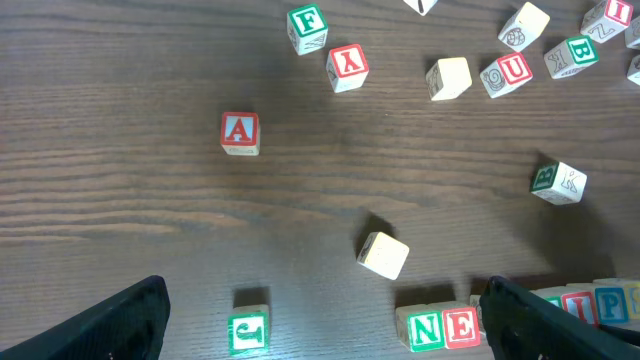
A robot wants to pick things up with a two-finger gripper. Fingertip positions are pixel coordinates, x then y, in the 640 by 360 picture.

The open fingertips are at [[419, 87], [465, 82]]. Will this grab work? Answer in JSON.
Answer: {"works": true}

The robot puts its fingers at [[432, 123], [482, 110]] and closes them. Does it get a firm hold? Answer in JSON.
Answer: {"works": false, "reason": "misses"}

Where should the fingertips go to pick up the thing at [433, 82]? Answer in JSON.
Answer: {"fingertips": [[410, 93], [474, 75]]}

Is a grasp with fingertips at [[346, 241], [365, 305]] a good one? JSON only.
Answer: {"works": false, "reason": "slips"}

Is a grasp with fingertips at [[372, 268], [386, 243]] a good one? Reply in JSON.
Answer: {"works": false, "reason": "too_narrow"}

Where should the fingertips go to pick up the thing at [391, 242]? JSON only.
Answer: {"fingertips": [[352, 240], [404, 268]]}

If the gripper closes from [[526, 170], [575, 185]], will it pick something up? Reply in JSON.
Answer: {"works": true}

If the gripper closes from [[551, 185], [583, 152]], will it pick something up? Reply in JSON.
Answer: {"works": false, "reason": "finger_hits_object"}

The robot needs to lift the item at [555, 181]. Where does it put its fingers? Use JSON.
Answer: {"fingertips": [[530, 214], [553, 151]]}

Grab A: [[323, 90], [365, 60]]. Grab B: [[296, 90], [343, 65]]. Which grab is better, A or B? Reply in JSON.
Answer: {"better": "A", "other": "finger_hits_object"}

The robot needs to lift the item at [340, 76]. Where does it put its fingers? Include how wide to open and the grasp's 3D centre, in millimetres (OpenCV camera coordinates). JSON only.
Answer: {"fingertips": [[317, 82], [370, 67]], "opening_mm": 57, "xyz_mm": [22, -105, 322]}

